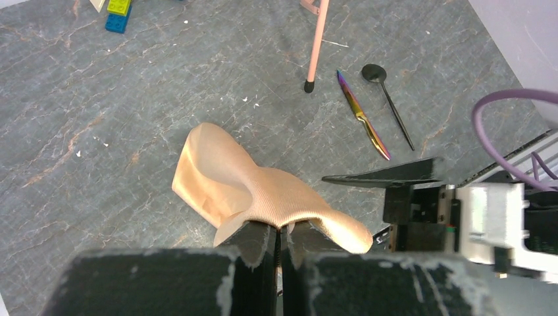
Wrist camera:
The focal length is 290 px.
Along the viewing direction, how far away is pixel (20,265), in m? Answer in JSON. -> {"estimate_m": 0.461}
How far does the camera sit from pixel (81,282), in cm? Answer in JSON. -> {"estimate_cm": 3.1}
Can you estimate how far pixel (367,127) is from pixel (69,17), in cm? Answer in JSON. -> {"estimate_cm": 62.3}
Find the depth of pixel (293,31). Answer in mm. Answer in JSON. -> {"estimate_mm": 604}
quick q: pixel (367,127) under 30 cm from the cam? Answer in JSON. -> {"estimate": false}
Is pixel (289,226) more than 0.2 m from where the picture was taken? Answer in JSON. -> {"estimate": false}
